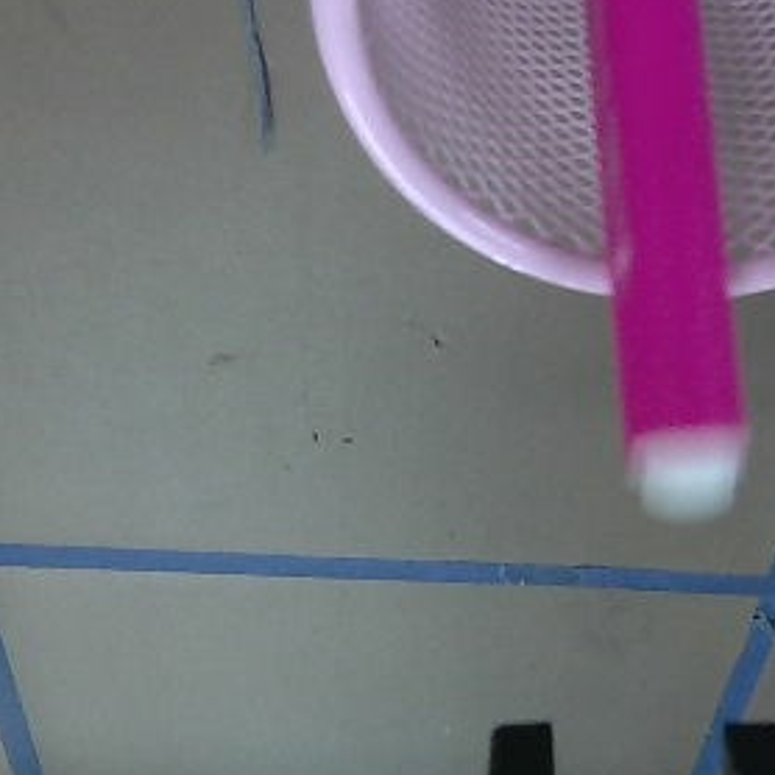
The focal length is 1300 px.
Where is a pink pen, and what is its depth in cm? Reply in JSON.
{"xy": [650, 76], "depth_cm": 16.5}
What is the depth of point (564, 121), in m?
0.20
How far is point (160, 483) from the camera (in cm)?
35.0
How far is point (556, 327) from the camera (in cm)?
31.6
